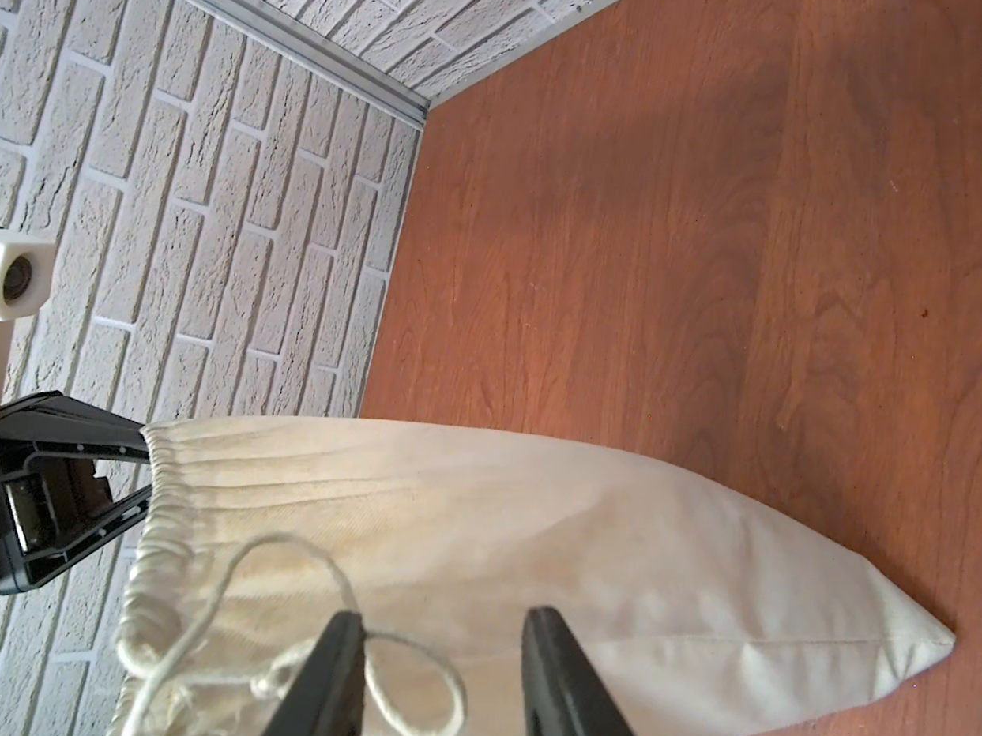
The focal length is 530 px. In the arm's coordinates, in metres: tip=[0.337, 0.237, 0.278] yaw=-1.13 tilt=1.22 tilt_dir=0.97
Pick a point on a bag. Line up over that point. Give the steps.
Bag: at (740, 628)
Spot straight below the gripper: (932, 645)
Gap right in the picture ≈ -0.026 m
Gap up in the picture ≈ 0.004 m
Picture right, in the arm's axes = (cos(yaw), sin(yaw)) = (cos(-1.13), sin(-1.13)) = (0.427, -0.904)
Picture up, in the arm's axes = (-sin(yaw), cos(yaw)) = (0.904, 0.427)
Move = gap right * picture right + gap up * picture up = -0.026 * (0.427, -0.904) + 0.004 * (0.904, 0.427) = (-0.007, 0.025) m
Goal = tip + move = (0.337, 0.237) + (-0.007, 0.025) = (0.330, 0.262) m
Distance to move = sqrt((-0.007)^2 + 0.025^2) = 0.026 m
Lined up to begin with (within 0.02 m)? 0.026 >= 0.02, so no
